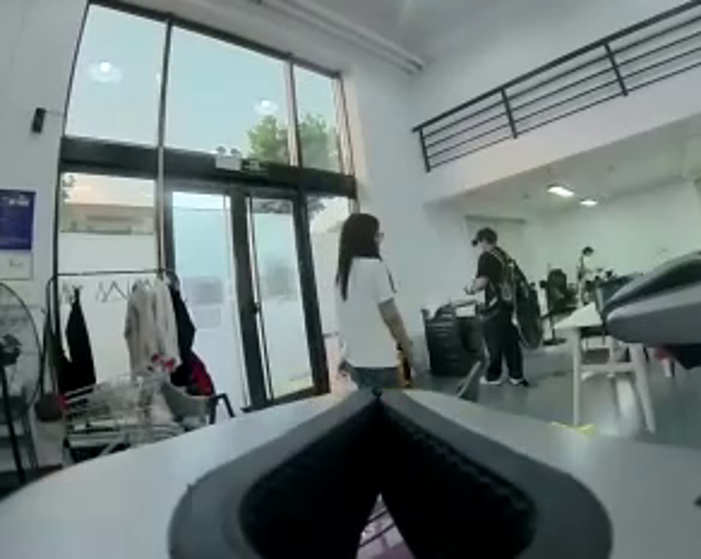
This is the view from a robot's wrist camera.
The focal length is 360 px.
[INFO] farther target (the surface at (200, 185), the surface at (130, 377)): surface at (200, 185)
[INFO] farther target (the surface at (178, 171), the surface at (685, 320)): surface at (178, 171)
[INFO] farther target (the surface at (363, 85), the surface at (200, 253)): surface at (363, 85)
[INFO] the surface at (145, 109) camera depth (meters): 3.1
[INFO] est. distance the surface at (685, 320) to the surface at (145, 109) (meters): 4.1
[INFO] line length the surface at (200, 253) to the surface at (200, 185) (meters): 0.7
[INFO] d(the surface at (363, 85), the surface at (130, 377)) (meters): 4.7
